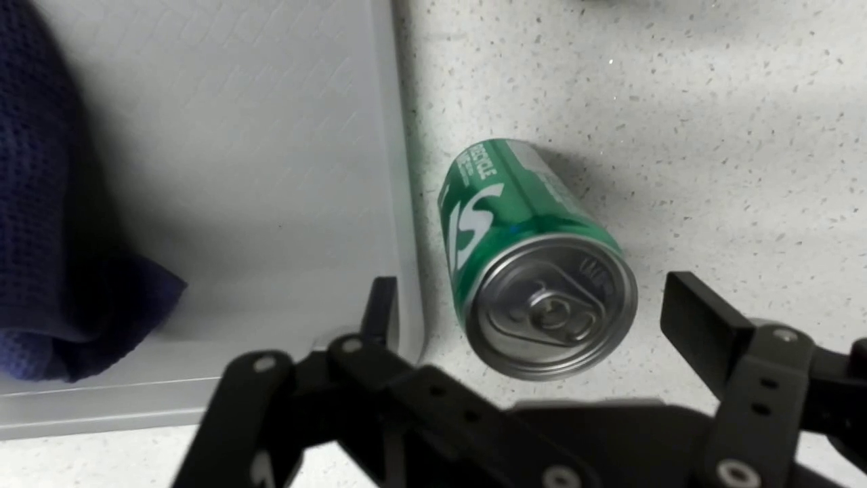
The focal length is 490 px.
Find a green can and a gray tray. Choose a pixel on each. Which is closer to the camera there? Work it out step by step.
Green can: at (531, 264), depth ~ 14.4 cm
Gray tray: at (270, 150), depth ~ 22.8 cm
Compare the depths: 14.4 < 22.8
Closer to the camera: green can
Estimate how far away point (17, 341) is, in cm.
17.0
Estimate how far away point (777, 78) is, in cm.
22.5
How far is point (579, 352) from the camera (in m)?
0.159
